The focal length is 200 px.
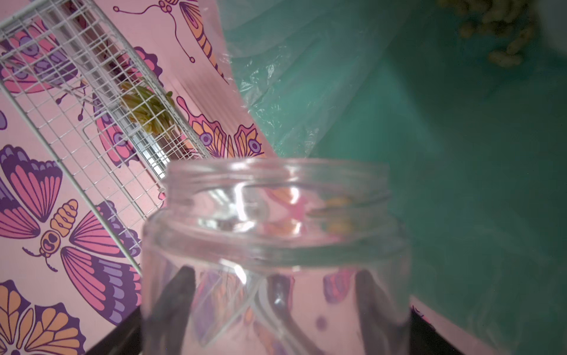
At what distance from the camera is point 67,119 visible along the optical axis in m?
0.329

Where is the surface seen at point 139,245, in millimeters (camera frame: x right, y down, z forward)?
(-229, 113, 339)

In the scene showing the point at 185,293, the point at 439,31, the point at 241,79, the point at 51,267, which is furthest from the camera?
the point at 51,267

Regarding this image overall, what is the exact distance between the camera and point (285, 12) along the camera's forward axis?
5.76 inches

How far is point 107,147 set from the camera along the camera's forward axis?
0.337m

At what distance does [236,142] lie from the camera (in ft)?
1.180

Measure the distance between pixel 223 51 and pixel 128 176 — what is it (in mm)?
298

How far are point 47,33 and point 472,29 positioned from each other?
0.582 m

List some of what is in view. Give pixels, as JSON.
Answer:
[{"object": "lidless jar", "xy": [275, 233]}]

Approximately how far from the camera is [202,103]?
1.162ft

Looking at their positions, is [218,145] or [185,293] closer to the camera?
[185,293]

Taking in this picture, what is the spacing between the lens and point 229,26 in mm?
133

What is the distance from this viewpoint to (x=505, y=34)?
0.655 feet

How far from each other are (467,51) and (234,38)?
0.264m

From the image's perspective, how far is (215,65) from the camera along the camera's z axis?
35.7cm

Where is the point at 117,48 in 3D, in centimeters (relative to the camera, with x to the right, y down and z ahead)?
(-26.4, -19.8, 33.6)

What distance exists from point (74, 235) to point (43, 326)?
0.147 metres

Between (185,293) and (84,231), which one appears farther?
(84,231)
